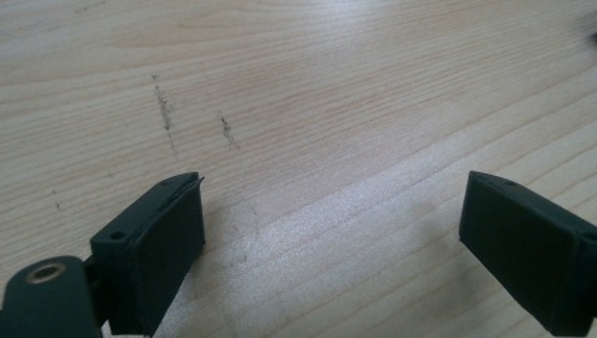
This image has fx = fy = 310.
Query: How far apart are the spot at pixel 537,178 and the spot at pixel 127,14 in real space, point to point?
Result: approx 19.1 cm
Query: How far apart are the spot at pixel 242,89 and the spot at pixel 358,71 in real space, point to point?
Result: approx 5.1 cm
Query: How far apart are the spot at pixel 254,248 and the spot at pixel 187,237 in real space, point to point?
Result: approx 2.8 cm
